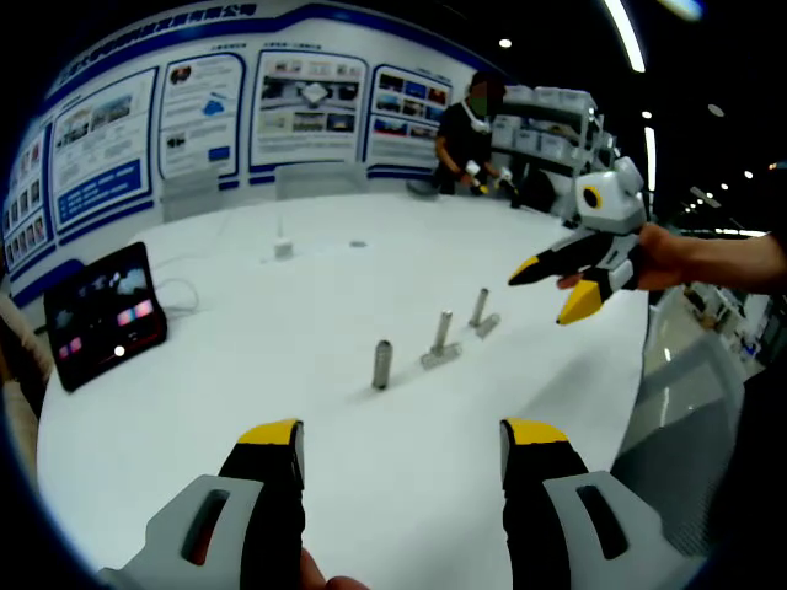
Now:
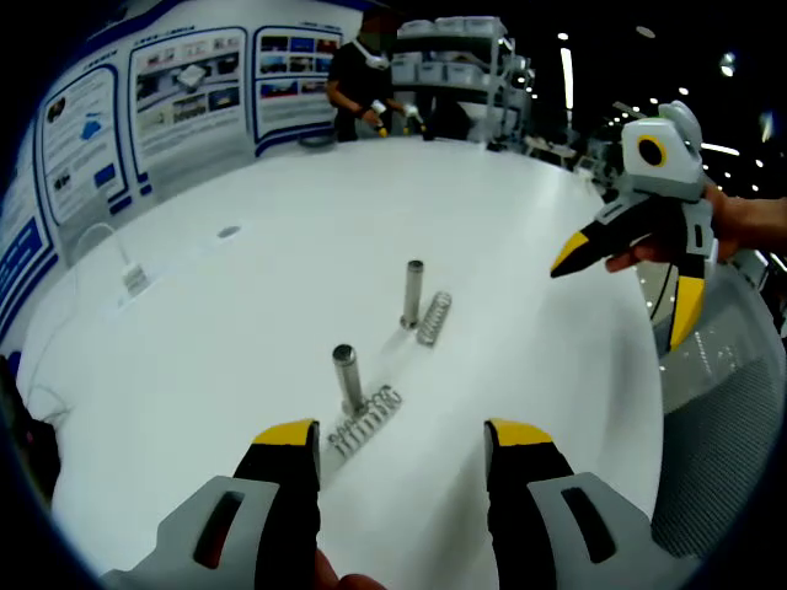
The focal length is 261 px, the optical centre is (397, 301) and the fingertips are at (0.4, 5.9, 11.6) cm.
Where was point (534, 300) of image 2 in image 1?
[563, 333]
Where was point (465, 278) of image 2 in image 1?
[517, 309]
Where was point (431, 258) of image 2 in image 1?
[495, 290]
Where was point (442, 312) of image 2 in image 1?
[491, 326]
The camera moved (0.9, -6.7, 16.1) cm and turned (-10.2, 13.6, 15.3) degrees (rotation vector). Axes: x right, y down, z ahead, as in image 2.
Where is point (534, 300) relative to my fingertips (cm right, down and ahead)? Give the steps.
Match in image 1: (563, 333)
Lens distortion: too large to triangulate
Estimated depth ≈ 24.3 cm
Right of the camera ≈ 14.1 cm
Down from the camera ≈ -0.1 cm
From the fingertips = (right, down, depth) - fingertips = (14.1, -0.1, 24.3) - (0.4, 5.9, 11.6) = (13.7, -6.0, 12.7) cm
Between the fingers? no
